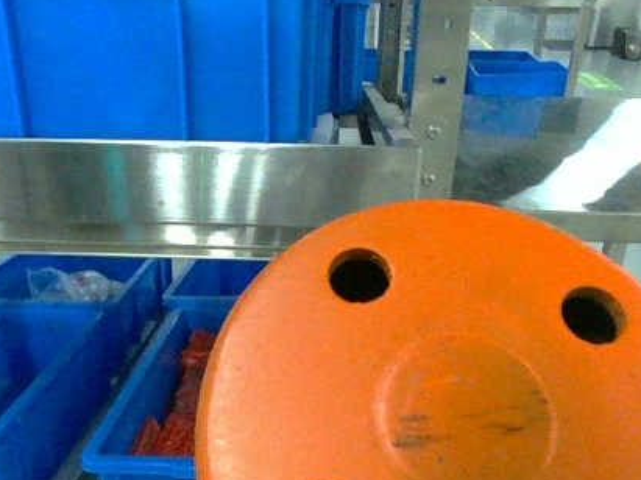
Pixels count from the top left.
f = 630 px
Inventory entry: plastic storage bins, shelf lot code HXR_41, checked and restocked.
[request] What's the z-distance of point [361, 393] from the camera?
[reply] 0.076 m.
[request] farther from camera: point [130, 348] than point [454, 328]? (yes/no)
[reply] Yes.
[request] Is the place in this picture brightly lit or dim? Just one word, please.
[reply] Bright
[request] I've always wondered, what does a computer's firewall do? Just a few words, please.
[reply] Filters network traffic
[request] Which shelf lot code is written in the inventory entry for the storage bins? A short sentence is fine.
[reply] The shelf lot code is HXR_41.
[request] In the actual world, point [439, 405] is how far from point [361, 393]?
[reply] 0.010 m.
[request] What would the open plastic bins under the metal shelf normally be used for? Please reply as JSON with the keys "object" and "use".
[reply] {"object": "plastic bin", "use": "storing and carrying items"}
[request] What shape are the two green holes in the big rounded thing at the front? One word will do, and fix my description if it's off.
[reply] Black
[request] Please tell me the depth of point [439, 405] as seen from the camera.
[reply] 0.075 m.
